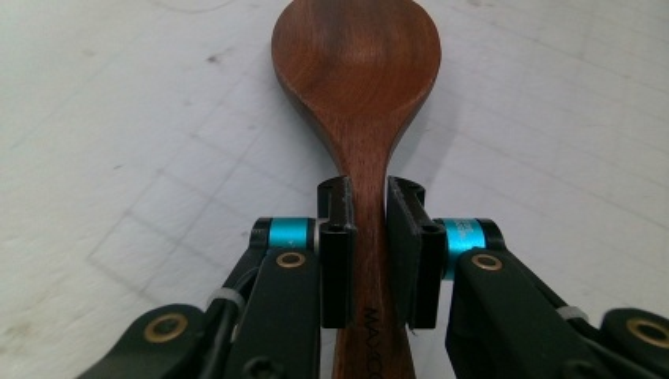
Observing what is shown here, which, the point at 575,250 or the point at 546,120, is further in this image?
the point at 546,120

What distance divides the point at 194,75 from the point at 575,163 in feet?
0.576

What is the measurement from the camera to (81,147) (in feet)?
0.450

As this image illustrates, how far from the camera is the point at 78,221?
12.4cm

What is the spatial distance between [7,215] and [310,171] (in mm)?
112

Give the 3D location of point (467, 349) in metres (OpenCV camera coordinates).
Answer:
(0.026, 0.032, 0.068)

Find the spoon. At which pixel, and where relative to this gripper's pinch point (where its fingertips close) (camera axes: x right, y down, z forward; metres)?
[358,87], offset (-0.001, -0.044, 0.009)

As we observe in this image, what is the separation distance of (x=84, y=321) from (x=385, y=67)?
137mm

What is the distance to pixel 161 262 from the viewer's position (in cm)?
12.0

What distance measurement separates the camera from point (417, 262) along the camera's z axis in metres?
0.073

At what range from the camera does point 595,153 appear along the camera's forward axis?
154 mm

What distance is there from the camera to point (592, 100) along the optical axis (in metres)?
0.167

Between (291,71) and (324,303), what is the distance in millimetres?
87

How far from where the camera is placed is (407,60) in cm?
13.4

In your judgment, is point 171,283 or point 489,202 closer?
point 171,283

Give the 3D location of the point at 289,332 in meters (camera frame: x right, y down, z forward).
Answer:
(-0.007, 0.021, 0.050)

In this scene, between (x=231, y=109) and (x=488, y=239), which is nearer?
(x=488, y=239)

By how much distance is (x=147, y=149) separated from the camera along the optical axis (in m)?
0.139
